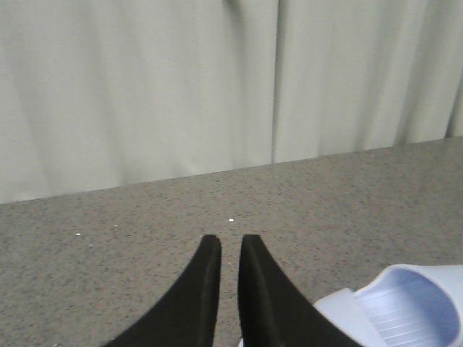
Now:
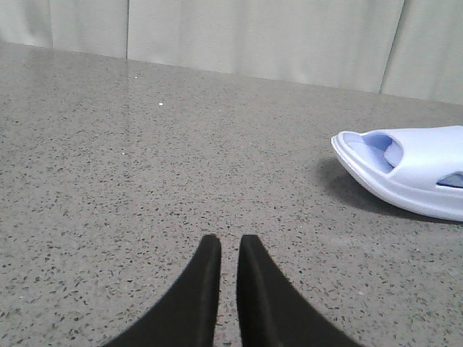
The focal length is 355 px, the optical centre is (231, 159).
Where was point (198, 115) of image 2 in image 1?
[87, 311]
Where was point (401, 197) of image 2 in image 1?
out of view
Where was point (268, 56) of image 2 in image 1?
[153, 159]
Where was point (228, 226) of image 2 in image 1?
out of view
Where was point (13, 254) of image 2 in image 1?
out of view
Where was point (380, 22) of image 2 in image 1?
[258, 105]
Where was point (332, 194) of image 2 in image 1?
out of view
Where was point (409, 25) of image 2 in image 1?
[284, 102]
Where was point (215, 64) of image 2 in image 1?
[95, 183]
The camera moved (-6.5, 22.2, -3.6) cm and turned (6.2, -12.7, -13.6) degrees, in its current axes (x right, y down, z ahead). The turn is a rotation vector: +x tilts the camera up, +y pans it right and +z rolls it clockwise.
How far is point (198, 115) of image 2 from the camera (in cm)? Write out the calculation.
In image 1: (87, 311)
Lens distortion: small
Without the rotation = (87, 311) rotated by (-6.2, 12.7, 13.6) degrees = (133, 316)
Parallax in y = 316 − 115 = 201 px
Pixels from centre = 316 − 159 = 157 px
Depth = (focal length × move down − pixels from centre × move ahead) ÷ parallax = (355 × 22.2 − 157 × (-3.6)) ÷ 201 = (7881 − (-565.2)) ÷ 201 = 8446.2 ÷ 201 = 42.0 cm
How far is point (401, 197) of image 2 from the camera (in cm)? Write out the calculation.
In image 1: out of view, so can't triangulate
Depth by eye ≈ 27.1 cm
